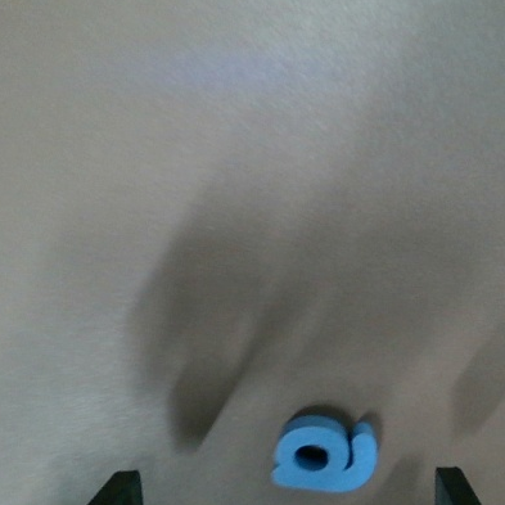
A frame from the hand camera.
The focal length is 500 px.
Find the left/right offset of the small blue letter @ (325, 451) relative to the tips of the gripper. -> My estimate is 0.012 metres right.
